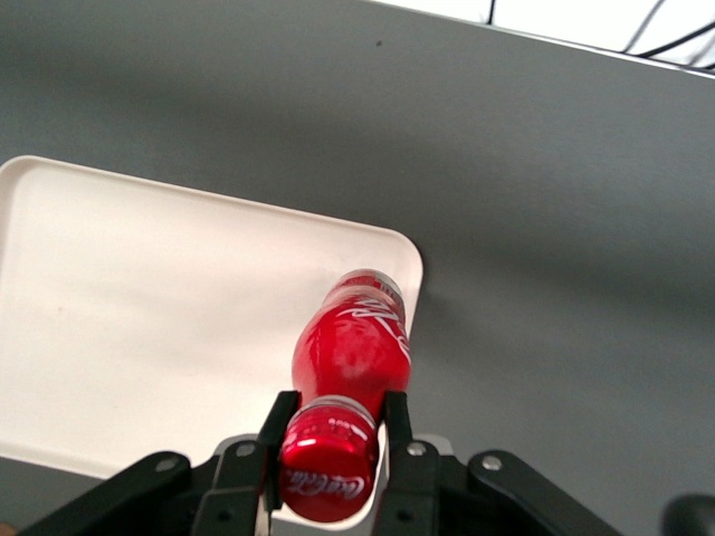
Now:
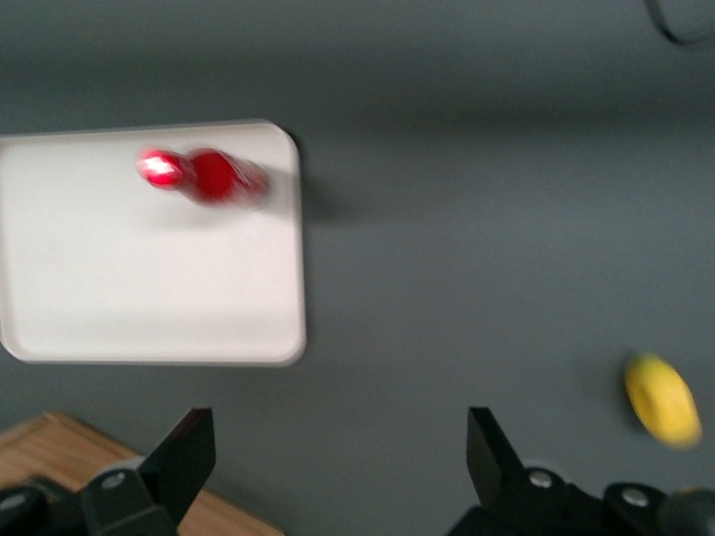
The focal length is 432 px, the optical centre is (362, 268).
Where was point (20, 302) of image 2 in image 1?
[14, 379]
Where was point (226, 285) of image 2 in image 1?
hidden
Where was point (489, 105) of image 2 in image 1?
[676, 287]
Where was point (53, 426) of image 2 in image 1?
out of view
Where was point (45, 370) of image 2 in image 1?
[20, 474]
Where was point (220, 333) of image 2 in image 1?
hidden
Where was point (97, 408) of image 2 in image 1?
out of view
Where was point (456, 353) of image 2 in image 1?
out of view
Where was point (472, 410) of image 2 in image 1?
on the gripper
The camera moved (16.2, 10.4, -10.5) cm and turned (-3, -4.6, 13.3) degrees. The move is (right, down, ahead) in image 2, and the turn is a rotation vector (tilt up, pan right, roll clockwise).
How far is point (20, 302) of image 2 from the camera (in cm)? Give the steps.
Same point in image 1: (14, 379)
Lens distortion: small
Without the rotation = (14, 379) rotated by (3, 4.6, -13.3) degrees = (101, 417)
Parallax in y = 417 − 302 = 115 px
Pixels from centre = 417 − 268 = 149 px
Depth = (focal length × move down − pixels from centre × move ahead) ÷ parallax = (432 × 10.4 − 149 × (-10.5)) ÷ 115 = (4492.8 − (-1564.5)) ÷ 115 = 6057.3 ÷ 115 = 52.7 cm
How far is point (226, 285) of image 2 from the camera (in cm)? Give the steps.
Same point in image 1: hidden, so can't triangulate
Depth ≈ 49.5 cm
